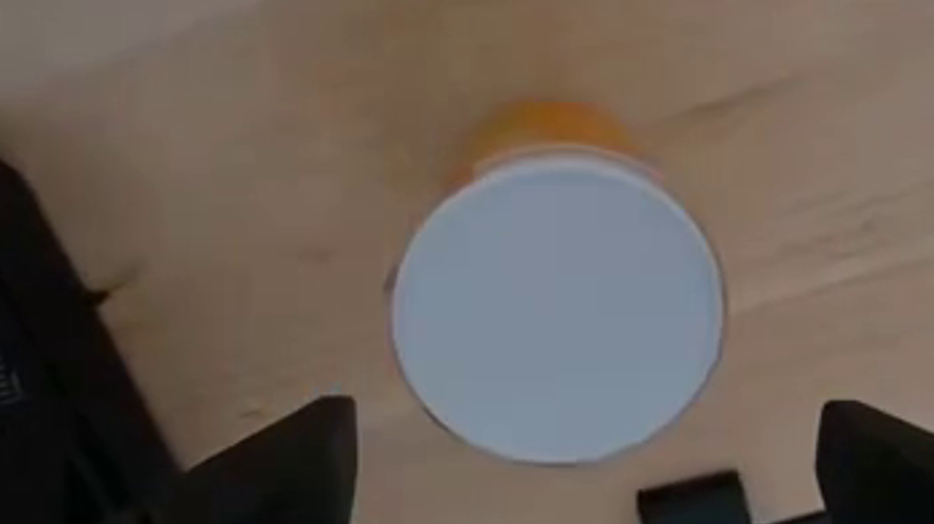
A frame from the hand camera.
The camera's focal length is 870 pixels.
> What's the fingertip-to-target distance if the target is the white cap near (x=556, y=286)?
2.1 cm.
